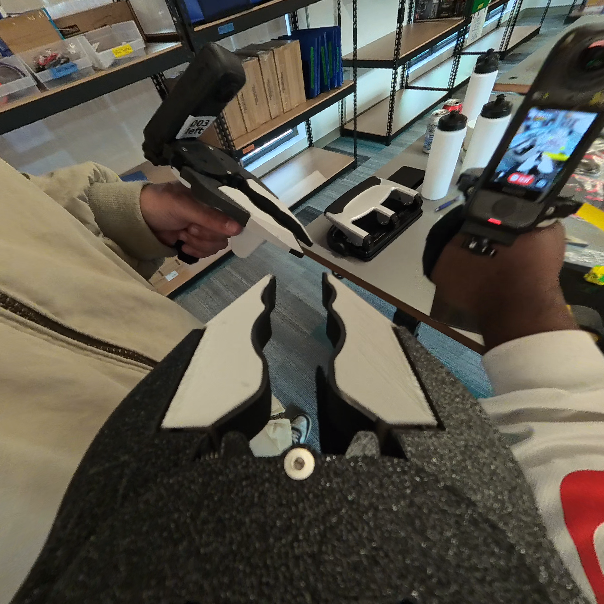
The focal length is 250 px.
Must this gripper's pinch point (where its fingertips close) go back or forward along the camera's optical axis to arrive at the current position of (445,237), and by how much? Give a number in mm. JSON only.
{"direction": "forward", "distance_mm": 63}

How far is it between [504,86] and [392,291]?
57.65 inches

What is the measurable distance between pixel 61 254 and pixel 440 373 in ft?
0.801

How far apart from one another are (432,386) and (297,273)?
172.3 cm

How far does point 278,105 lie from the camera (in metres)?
1.739

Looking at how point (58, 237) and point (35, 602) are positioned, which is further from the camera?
point (58, 237)

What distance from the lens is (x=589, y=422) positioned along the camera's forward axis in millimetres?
162

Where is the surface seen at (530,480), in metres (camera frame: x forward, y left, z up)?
(0.158, -0.143, -0.112)

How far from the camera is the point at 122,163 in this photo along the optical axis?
5.668 ft

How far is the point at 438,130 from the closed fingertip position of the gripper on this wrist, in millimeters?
739

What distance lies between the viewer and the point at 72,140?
150.7cm

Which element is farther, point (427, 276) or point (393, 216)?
point (393, 216)

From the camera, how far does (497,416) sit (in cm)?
19.1

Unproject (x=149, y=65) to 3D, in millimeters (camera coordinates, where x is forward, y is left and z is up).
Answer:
(1100, 663, 1027)

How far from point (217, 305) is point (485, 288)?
1.676 m

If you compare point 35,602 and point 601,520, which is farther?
point 601,520

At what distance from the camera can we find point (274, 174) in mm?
2482

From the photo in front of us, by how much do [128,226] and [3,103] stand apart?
1.314 meters

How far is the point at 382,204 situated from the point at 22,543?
838 mm

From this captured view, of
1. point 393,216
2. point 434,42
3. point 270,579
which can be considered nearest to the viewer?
point 270,579

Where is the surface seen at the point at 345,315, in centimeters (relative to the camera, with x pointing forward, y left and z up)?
(10.0, -1.7, -0.5)

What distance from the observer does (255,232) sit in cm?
25.0

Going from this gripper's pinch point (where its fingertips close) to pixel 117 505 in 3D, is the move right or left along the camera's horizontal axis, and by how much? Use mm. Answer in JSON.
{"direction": "left", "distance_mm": 35}

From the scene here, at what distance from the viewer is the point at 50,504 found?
118 millimetres

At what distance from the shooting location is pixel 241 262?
194.0 cm

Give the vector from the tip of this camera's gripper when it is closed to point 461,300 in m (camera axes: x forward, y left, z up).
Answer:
(0.078, -0.146, -0.014)

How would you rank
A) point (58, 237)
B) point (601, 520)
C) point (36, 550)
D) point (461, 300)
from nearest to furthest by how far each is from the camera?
1. point (36, 550)
2. point (601, 520)
3. point (58, 237)
4. point (461, 300)
